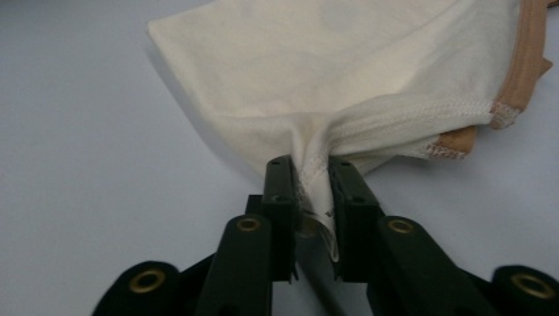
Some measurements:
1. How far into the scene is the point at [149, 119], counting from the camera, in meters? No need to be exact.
0.13
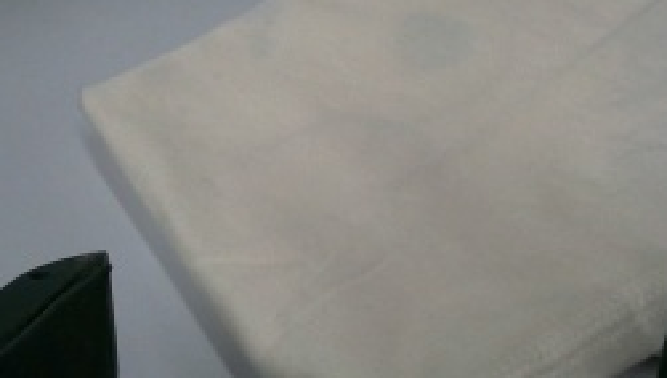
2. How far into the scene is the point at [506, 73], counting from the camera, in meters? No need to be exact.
0.15
